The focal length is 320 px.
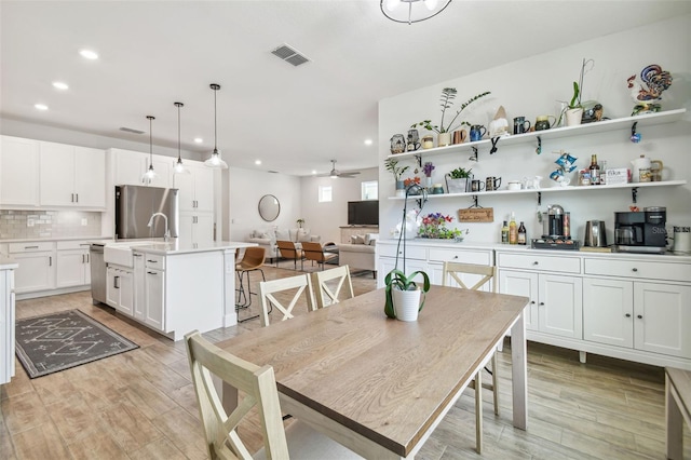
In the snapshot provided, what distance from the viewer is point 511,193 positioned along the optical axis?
128 inches

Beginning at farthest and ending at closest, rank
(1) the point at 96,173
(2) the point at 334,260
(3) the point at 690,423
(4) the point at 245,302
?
(2) the point at 334,260 → (1) the point at 96,173 → (4) the point at 245,302 → (3) the point at 690,423

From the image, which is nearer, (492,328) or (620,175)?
(492,328)

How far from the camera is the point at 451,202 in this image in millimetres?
3689

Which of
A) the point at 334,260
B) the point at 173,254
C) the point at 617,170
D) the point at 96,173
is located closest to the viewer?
the point at 617,170

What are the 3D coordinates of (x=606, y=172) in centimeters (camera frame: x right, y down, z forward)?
(220, -49, 266)

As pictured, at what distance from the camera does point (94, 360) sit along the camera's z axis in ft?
9.02

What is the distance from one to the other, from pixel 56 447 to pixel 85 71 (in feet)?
11.5

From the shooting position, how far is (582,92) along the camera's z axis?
2.88 m

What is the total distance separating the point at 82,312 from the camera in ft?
13.5

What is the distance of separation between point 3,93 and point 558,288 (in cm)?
648

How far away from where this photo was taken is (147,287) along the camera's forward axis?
131 inches

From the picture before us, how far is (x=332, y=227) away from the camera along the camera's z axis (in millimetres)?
10820

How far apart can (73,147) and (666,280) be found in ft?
25.0

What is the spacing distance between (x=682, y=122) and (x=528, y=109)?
1.12m

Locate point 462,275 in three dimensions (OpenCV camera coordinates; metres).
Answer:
(1.15, 0.45, 3.11)

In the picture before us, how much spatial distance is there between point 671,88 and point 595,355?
2.31 meters

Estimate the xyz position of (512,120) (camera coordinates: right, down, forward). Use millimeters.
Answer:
(1712, -1124, 3234)

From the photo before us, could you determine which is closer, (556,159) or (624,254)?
(624,254)

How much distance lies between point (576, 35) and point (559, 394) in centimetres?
294

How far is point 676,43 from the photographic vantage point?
8.27 ft

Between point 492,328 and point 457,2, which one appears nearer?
point 492,328

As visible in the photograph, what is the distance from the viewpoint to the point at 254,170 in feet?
32.4
